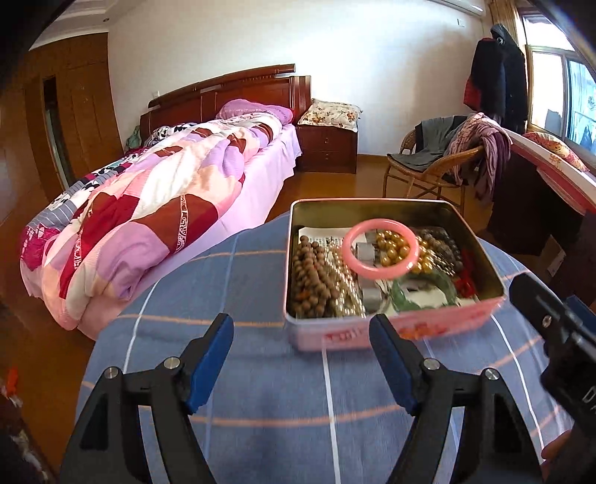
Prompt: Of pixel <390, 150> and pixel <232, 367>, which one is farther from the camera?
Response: pixel <390, 150>

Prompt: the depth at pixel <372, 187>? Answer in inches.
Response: Looks like 69.1 in.

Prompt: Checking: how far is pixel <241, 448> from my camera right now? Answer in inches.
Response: It's about 4.6 in away.

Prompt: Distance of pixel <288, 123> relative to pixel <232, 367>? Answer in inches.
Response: It's about 79.4 in.

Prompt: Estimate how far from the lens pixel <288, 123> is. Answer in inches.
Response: 69.0 in from the camera.

